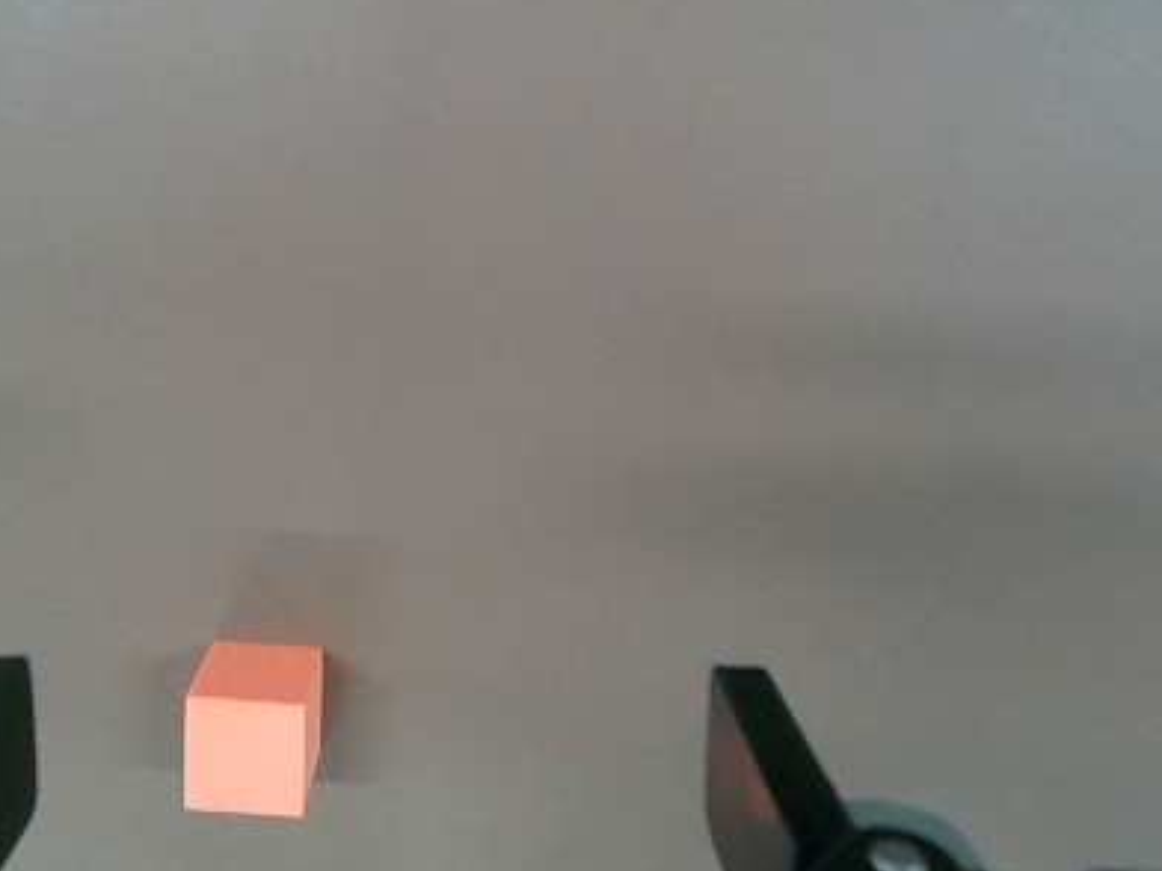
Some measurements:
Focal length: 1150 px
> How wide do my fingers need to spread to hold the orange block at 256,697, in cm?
6.7
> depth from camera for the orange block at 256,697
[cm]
57.5
